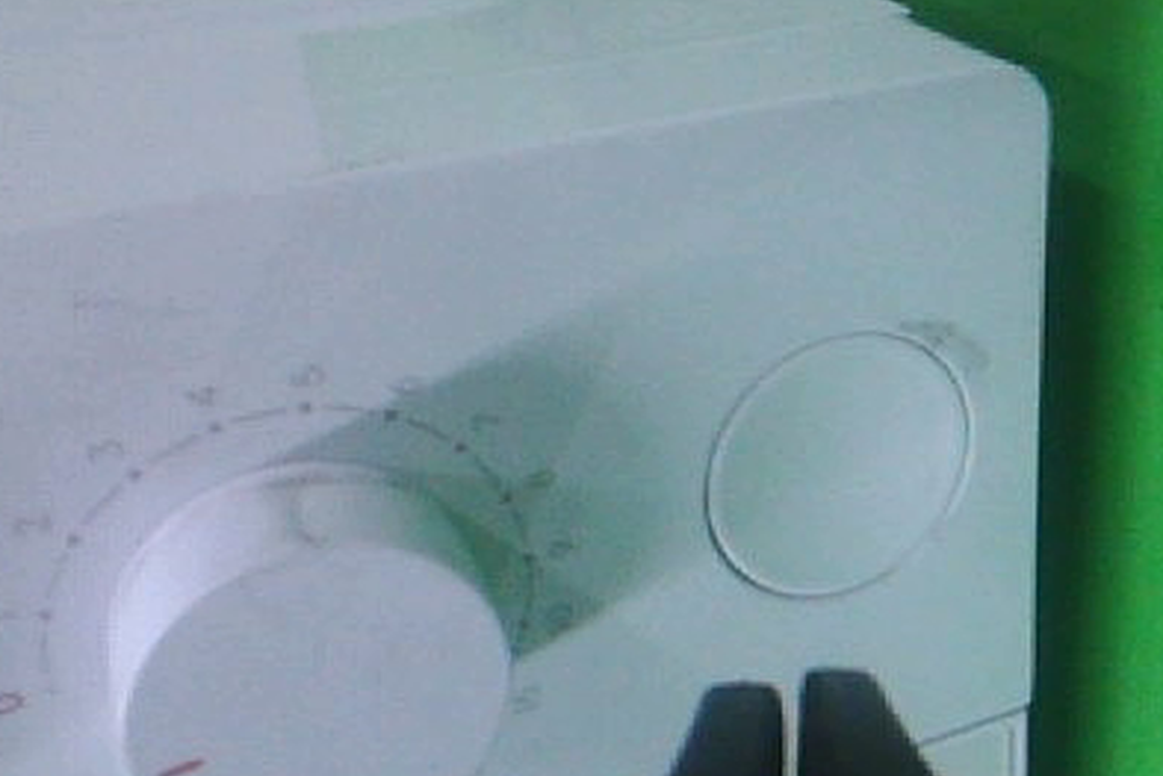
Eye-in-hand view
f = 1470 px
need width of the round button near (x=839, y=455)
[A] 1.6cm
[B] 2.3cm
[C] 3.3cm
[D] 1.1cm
[C] 3.3cm
